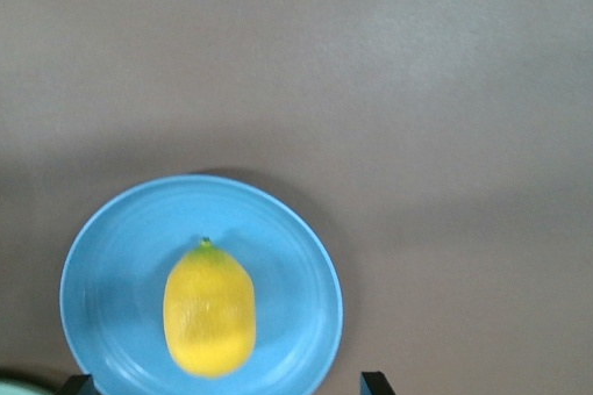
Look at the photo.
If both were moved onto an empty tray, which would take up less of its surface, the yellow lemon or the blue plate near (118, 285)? the yellow lemon
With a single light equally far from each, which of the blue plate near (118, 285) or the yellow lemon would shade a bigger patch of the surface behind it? the blue plate
